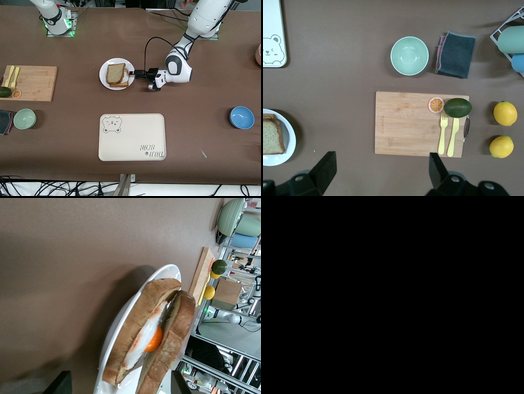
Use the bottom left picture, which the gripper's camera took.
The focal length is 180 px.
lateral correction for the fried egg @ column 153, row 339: Right.
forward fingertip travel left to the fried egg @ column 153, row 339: 2.1 cm.
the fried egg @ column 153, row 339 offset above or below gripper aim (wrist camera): 2.8 cm up.
